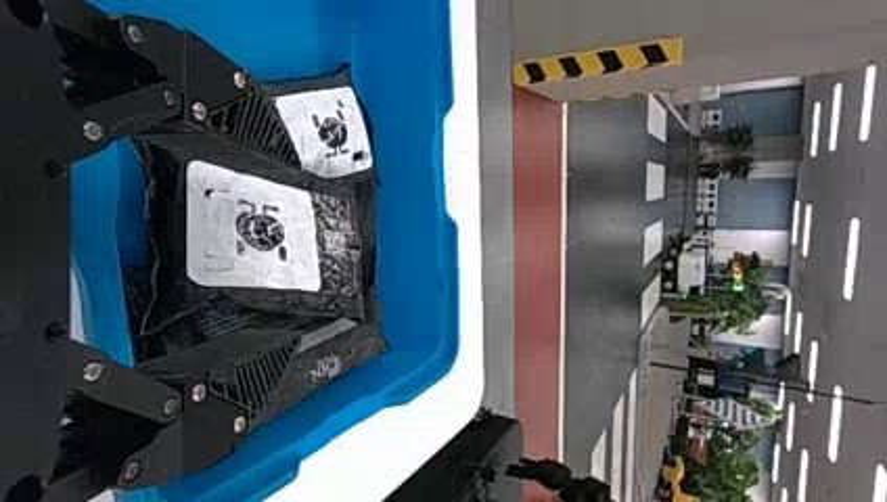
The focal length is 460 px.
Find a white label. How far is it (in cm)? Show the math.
Location: (249, 214)
Edges: (187, 225), (314, 225)
Size in pixels = 314 − 187 = 127 px
Physical size ≈ 7.2 cm
Depth = focal length × physical size ÷ size in pixels = 460 × 7.2 ÷ 127 = 26.1 cm
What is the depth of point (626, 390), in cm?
572.2
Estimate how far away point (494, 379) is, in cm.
241.5
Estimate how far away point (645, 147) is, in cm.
620.1
